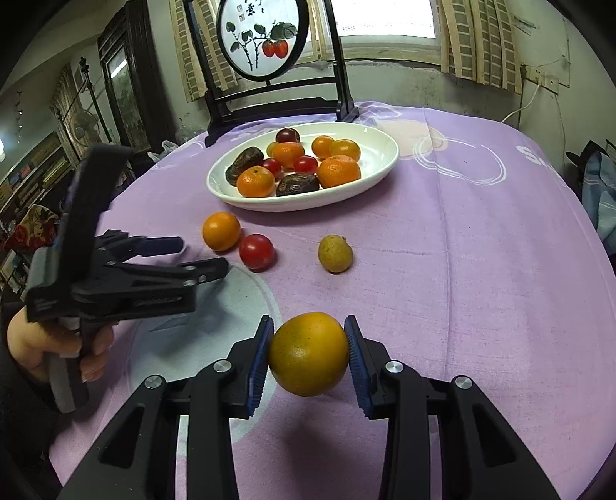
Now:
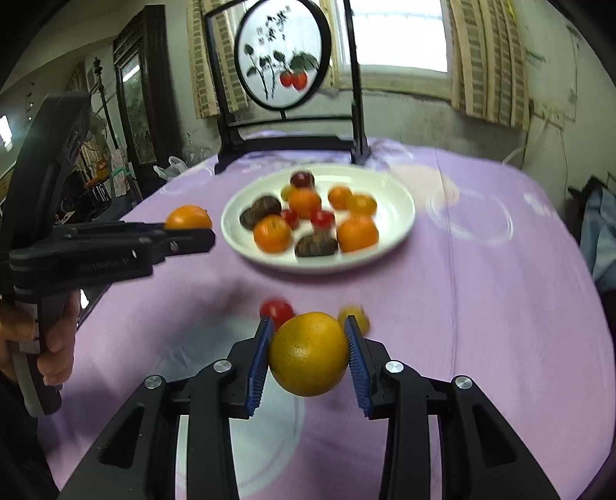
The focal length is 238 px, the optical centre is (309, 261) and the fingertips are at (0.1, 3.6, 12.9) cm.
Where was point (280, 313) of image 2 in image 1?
[261, 247]
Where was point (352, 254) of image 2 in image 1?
[333, 190]
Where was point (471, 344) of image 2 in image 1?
[467, 276]
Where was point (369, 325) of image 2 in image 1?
[352, 257]
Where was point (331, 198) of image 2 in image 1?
[314, 148]
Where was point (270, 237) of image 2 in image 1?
[252, 183]
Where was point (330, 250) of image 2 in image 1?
[311, 189]
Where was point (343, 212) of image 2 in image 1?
[326, 157]
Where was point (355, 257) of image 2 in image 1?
[336, 192]
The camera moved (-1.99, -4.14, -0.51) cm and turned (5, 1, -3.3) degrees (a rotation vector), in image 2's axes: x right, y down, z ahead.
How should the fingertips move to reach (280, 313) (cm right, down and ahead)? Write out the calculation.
Same point in image 1: (261, 247)
Lens distortion: small
With the camera's turn undone = (261, 247) rotated by (-5, -1, 3.3) degrees = (257, 265)
Shift in y = 265 - 313 = -48 px
Pixels from centre = 265 - 261 = 4 px
Depth = (focal length * move down - pixels from centre * move ahead) / shift = (238 * (-4.14) - 4 * (-0.51)) / (-48) = (-985.32 - (-2.04)) / (-48) = -983.28 / (-48) = 20.5 cm
Right of the camera = (x - centre x) * depth / focal length = (280 - 309) * 20.5 / 238 = -2.5 cm
Down from the camera = (y - centre y) * depth / focal length = (313 - 261) * 20.5 / 238 = 4.5 cm
From the fingertips = (right, down, depth) - fingertips = (-2.5, 4.5, 20.5) - (0.1, 3.6, 12.9) = (-2.6, 0.9, 7.6) cm
Between the fingers? no
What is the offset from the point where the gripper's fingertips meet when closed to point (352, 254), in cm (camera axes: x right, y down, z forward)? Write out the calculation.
Same point in image 1: (333, 190)
Lens distortion: too large to triangulate
Estimated depth: about 23.9 cm
Right of the camera = (x - centre x) * depth / focal length = (352 - 309) * 23.9 / 238 = 4.3 cm
Down from the camera = (y - centre y) * depth / focal length = (254 - 261) * 23.9 / 238 = -0.7 cm
From the fingertips = (right, down, depth) - fingertips = (4.3, -0.7, 23.9) - (0.1, 3.6, 12.9) = (4.2, -4.3, 11.0) cm
Between the fingers? no
